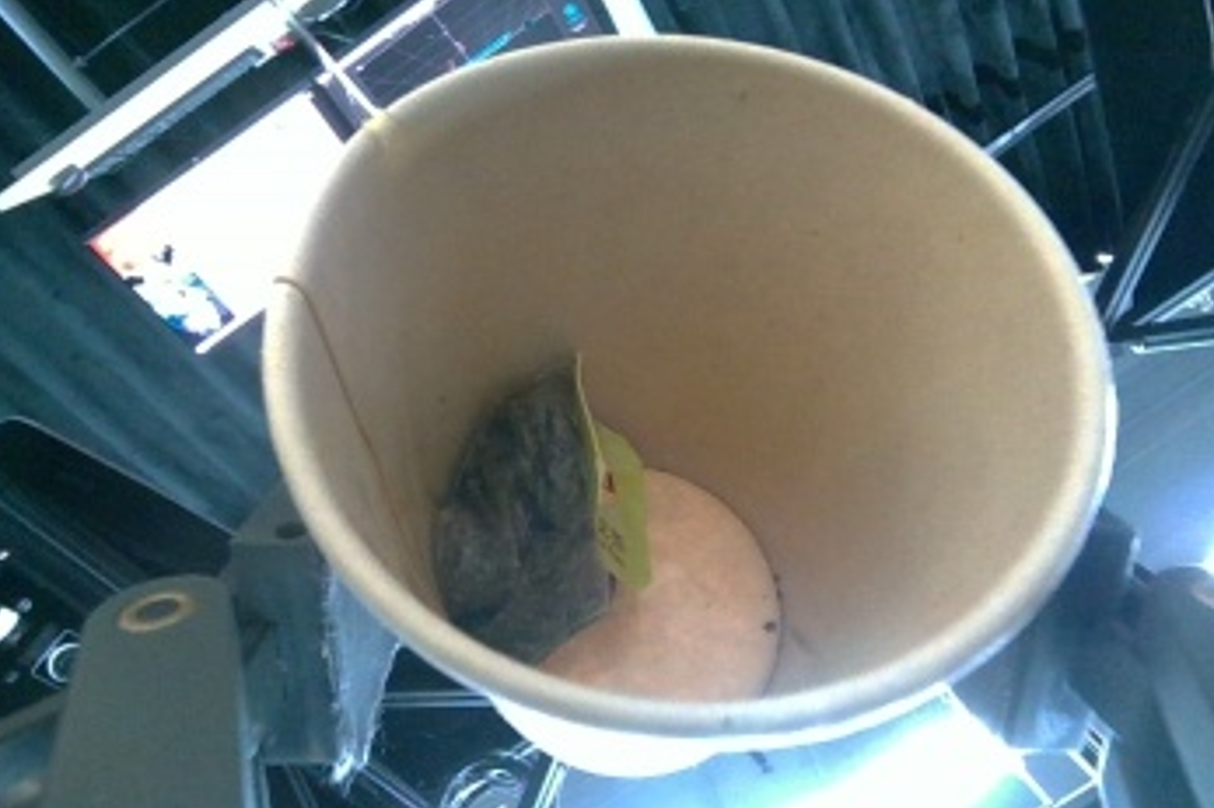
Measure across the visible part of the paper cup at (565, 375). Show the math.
True size ≈ 6.9 cm
Opposite edges: (267, 346), (1110, 430)
Apparent size = √((1110 - 267)² + (430 - 346)²) = 847 px
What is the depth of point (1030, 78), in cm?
220.5
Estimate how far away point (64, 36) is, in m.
1.683
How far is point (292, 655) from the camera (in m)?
0.072
